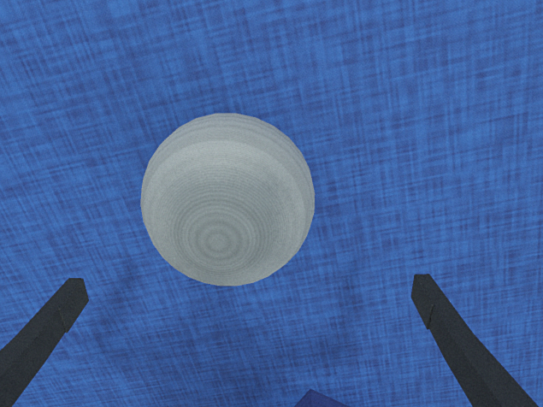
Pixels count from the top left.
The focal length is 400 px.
the ball at (227, 199) camera depth = 12.4 centimetres
est. distance the ball at (227, 199) to pixel (343, 264) = 10.4 centimetres
depth reading for pixel (223, 299) = 21.9 centimetres
relative depth pixel (343, 264) wrt pixel (76, 21) = 4.6 centimetres
pixel (72, 369) depth = 24.3 centimetres
nearer the camera, pixel (414, 162) or pixel (533, 385) = Pixel (414, 162)
dist pixel (414, 162) to pixel (76, 21) = 15.7 centimetres
